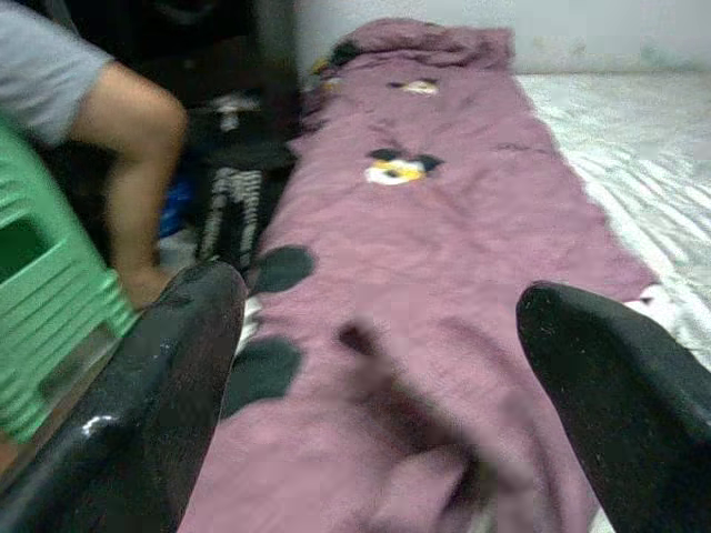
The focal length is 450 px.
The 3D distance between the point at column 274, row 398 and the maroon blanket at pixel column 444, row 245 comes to 10 inches.
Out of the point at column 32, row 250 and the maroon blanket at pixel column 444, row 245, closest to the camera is the maroon blanket at pixel column 444, row 245.
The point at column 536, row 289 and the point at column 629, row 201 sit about 26 inches from each other.
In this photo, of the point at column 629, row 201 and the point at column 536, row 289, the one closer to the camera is the point at column 536, row 289.
